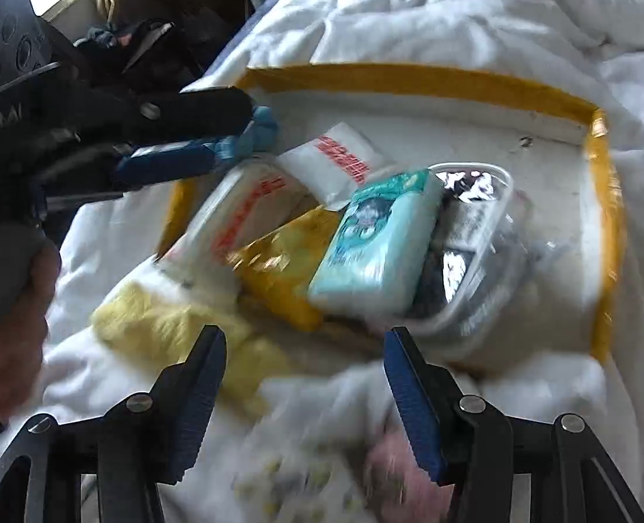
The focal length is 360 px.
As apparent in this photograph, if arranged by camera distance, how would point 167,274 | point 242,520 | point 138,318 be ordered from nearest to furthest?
point 242,520 → point 138,318 → point 167,274

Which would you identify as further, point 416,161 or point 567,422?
point 416,161

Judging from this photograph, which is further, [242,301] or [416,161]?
[416,161]

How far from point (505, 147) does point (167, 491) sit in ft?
1.04

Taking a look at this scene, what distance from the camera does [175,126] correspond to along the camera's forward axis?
0.343ft

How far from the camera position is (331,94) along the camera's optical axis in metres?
0.28

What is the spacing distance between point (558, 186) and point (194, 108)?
235 millimetres

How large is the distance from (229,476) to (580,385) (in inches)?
6.75

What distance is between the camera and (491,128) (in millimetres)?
241

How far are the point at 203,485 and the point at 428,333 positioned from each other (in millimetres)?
141

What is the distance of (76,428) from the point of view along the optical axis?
6.4 cm

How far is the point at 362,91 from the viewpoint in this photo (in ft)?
0.87

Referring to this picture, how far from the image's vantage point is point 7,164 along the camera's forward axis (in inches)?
3.03

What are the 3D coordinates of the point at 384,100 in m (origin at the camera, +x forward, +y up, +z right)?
(0.263, 0.127, 0.051)

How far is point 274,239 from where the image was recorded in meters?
0.20

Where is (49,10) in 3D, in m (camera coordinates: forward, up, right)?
(1.089, 1.267, -1.387)

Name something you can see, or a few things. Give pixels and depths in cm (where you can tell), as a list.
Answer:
- teal tissue pack (375, 239): 16.4 cm
- yellow cloth (168, 327): 19.8 cm
- yellow-rimmed white box (426, 76): 23.2 cm
- clear plastic pack (479, 245)
- patterned white cloth (309, 508): 13.0 cm
- yellow packet (280, 268): 19.4 cm

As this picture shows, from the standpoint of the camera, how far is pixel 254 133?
0.810 feet
